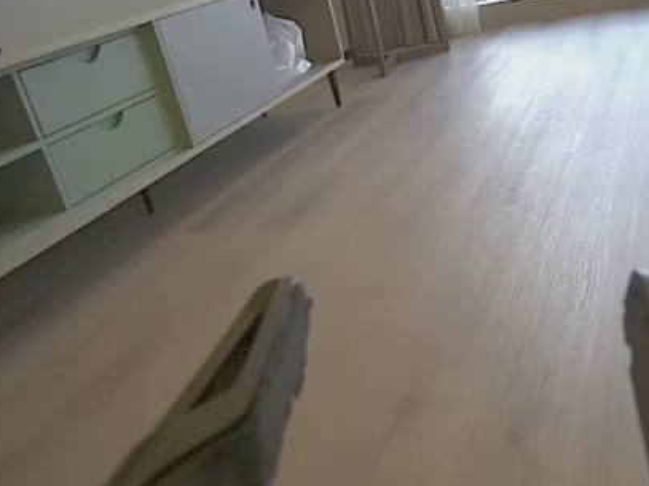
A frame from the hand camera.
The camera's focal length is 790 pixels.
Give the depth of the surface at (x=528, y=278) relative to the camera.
125.6 centimeters
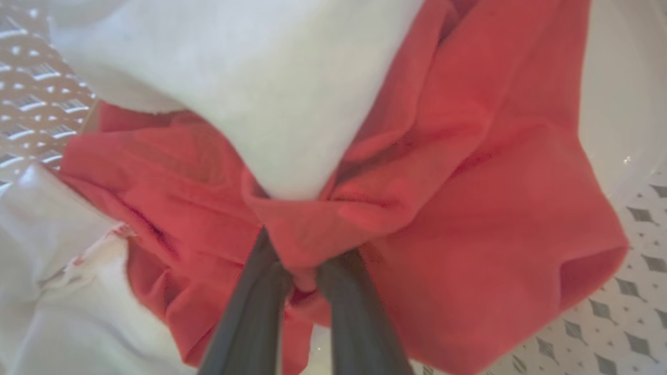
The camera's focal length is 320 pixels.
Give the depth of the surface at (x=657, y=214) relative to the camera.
11.7 centimeters
